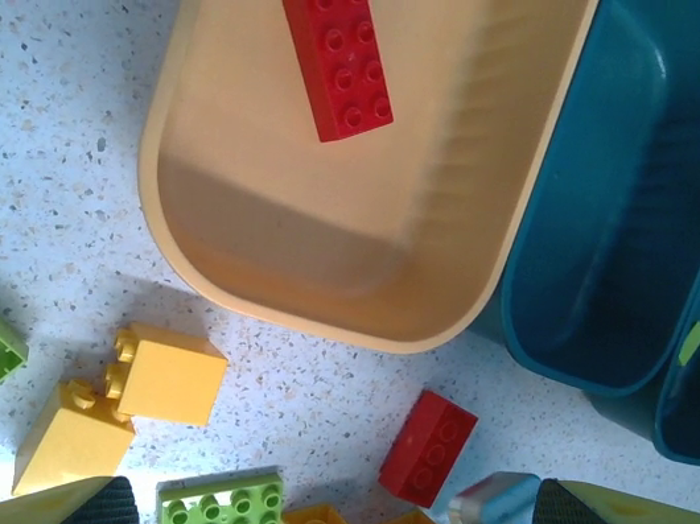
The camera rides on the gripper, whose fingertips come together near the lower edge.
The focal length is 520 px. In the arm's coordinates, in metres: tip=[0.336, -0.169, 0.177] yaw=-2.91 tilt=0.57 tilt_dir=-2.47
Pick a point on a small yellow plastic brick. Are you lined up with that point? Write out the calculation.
Small yellow plastic brick: at (167, 375)
Where the gripper would land: (157, 322)
Error right in the picture ≈ -0.002 m
Error up in the picture ≈ -0.017 m
Picture right, in the arm's axes = (cos(yaw), sin(yaw)) = (cos(-2.91), sin(-2.91)) = (-0.973, -0.230)
Picture up, in the arm's axes = (-sin(yaw), cos(yaw)) = (0.230, -0.973)
Move = error right × picture right + error up × picture up = -0.002 × (-0.973, -0.230) + (-0.017) × (0.230, -0.973) = (-0.002, 0.017) m
Goal = tip + move = (0.336, -0.169) + (-0.002, 0.017) = (0.334, -0.152) m
Length of the move = √((-0.002)² + 0.017²) = 0.017 m
Lined up (within 0.02 m)? 0.017 < 0.02, so yes
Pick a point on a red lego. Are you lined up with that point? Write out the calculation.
Red lego: at (334, 40)
Where the gripper would land: (157, 322)
Error right in the picture ≈ 0.079 m
Error up in the picture ≈ 0.119 m
Picture right, in the arm's axes = (cos(yaw), sin(yaw)) = (cos(-2.91), sin(-2.91)) = (-0.973, -0.230)
Picture up, in the arm's axes = (-sin(yaw), cos(yaw)) = (0.230, -0.973)
Move = error right × picture right + error up × picture up = 0.079 × (-0.973, -0.230) + 0.119 × (0.230, -0.973) = (-0.049, -0.134) m
Goal = tip + move = (0.336, -0.169) + (-0.049, -0.134) = (0.287, -0.303) m
Length of the move = √((-0.049)² + (-0.134)²) = 0.143 m
Lined up (within 0.02 m)? 0.143 ≥ 0.02, so no
